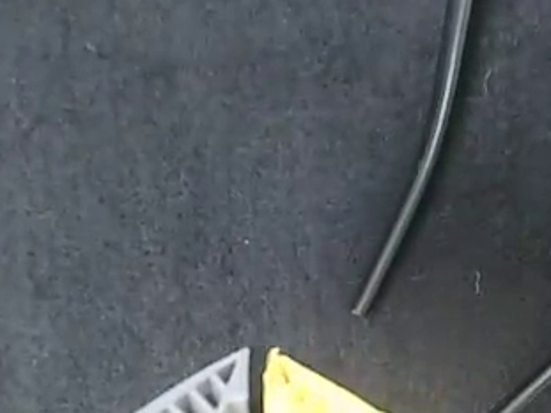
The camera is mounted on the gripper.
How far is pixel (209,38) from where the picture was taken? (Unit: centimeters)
about 15.7 centimeters
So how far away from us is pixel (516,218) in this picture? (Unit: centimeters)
about 15.4 centimeters
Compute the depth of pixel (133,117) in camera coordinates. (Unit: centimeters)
about 16.0 centimeters
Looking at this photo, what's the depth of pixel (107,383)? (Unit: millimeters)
about 164 millimeters
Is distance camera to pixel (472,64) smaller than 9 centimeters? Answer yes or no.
no
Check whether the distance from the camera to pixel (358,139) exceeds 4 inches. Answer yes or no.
yes
